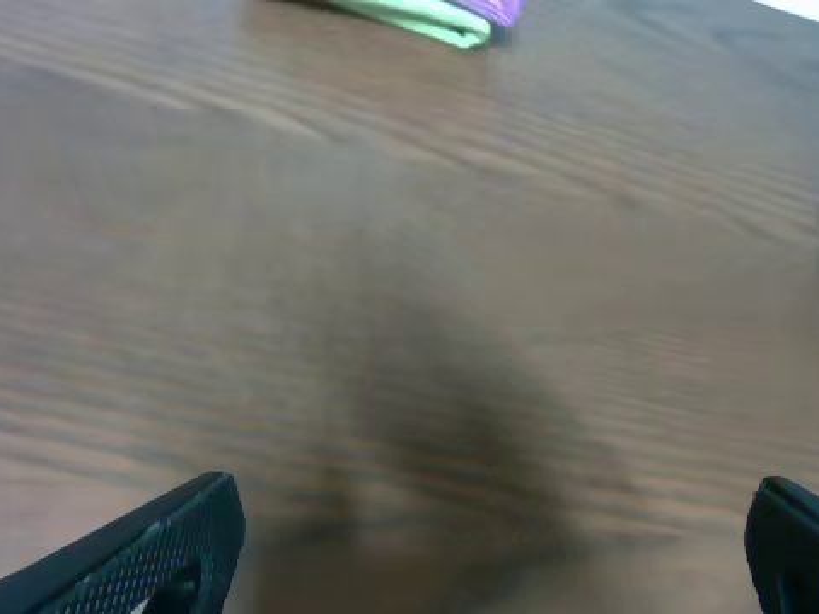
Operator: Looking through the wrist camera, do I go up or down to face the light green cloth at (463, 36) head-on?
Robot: up
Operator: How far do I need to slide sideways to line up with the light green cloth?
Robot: left: 0.7 in
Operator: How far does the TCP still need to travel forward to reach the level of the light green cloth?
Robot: approx. 12.9 in
